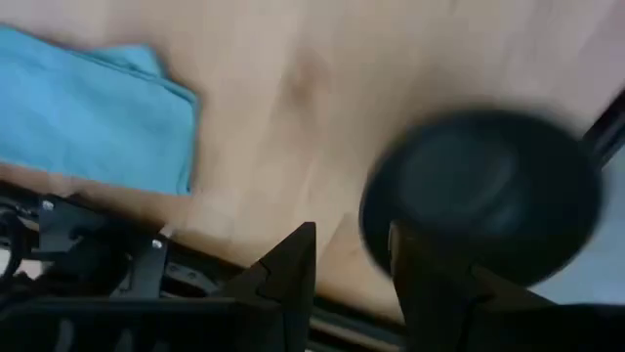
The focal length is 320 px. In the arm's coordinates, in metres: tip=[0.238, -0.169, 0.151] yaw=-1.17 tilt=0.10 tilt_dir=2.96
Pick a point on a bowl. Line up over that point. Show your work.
Bowl: at (483, 191)
Going straight down, the gripper lands at: (339, 117)
Gap right in the picture ≈ 0.127 m
Gap up in the picture ≈ -0.061 m
Picture right, in the arm's axes = (cos(yaw), sin(yaw)) = (cos(-1.17), sin(-1.17)) = (0.390, -0.921)
Picture up, in the arm's axes = (-sin(yaw), cos(yaw)) = (0.921, 0.390)
Move = gap right × picture right + gap up × picture up = 0.127 × (0.390, -0.921) + (-0.061) × (0.921, 0.390) = (-0.007, -0.141) m
New position = tip + move = (0.238, -0.169) + (-0.007, -0.141) = (0.231, -0.310) m
Distance to move = √((-0.007)² + (-0.141)²) = 0.141 m
Lined up before the move (within 0.02 m)? 0.141 ≥ 0.02, so no
